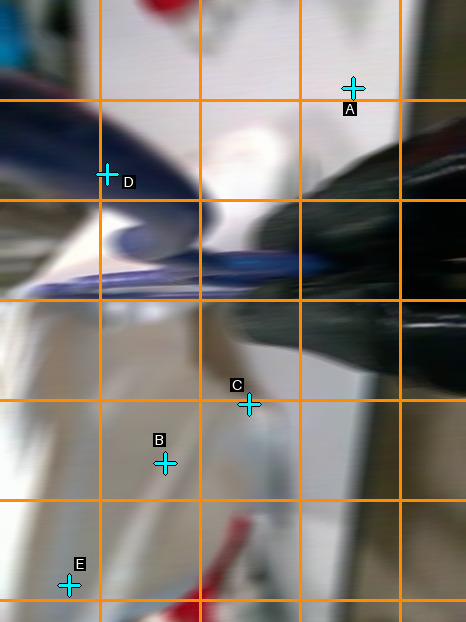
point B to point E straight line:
8.2 cm.
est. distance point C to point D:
30.8 cm.
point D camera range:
4.4 cm.
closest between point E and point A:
Point E.
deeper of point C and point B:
Point C.
